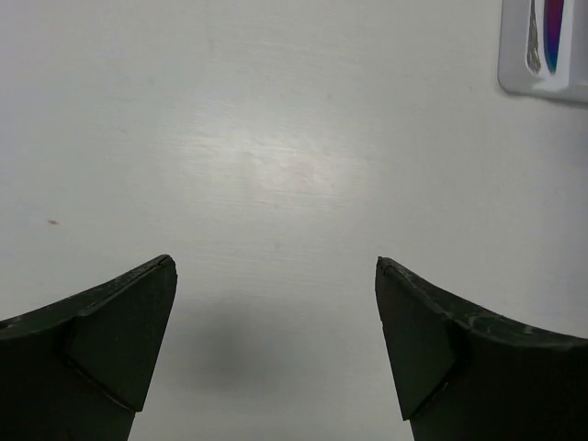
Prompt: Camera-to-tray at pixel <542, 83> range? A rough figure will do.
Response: 14 inches

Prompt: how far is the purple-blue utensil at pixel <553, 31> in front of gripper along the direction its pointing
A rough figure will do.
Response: 12 inches

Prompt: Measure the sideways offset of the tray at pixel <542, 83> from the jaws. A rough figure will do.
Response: right: 10 inches

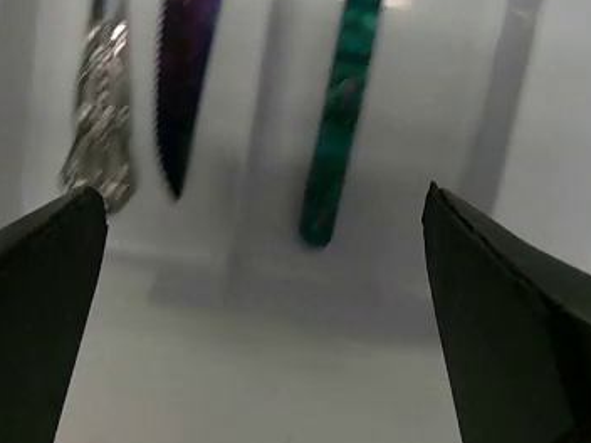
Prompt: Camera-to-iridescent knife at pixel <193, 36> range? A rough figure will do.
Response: 9 inches

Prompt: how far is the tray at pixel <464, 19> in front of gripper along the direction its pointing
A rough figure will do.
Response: 4 inches

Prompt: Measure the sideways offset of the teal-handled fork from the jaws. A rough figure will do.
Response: right: 1 inch

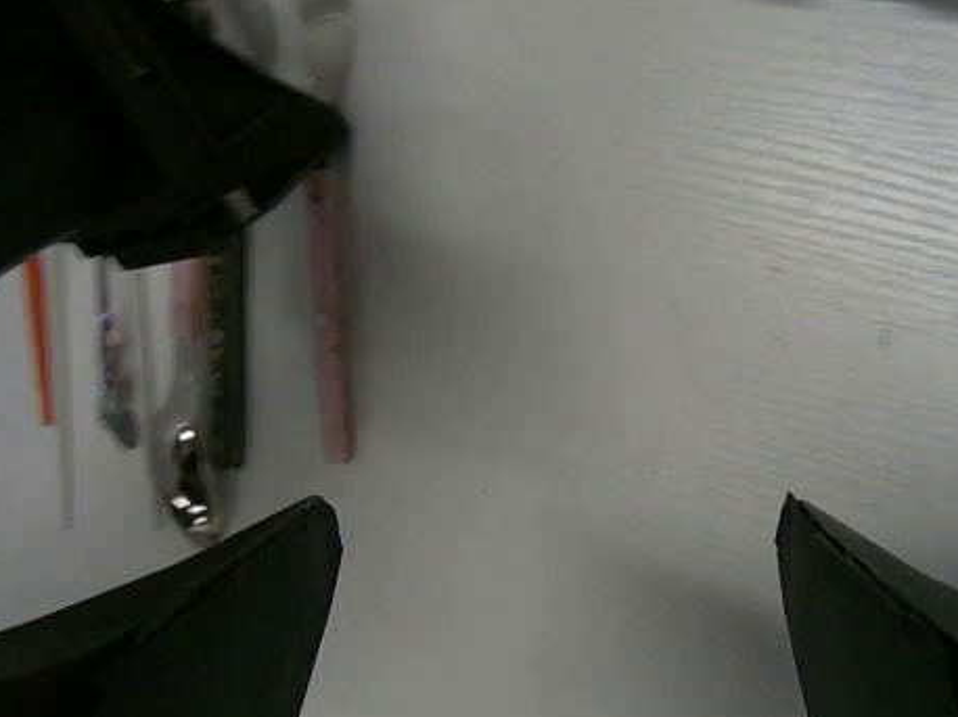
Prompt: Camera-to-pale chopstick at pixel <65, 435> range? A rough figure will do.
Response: 16 inches

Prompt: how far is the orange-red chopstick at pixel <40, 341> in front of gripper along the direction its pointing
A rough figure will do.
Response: 8 inches

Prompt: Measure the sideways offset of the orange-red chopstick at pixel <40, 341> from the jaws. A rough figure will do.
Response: left: 11 inches

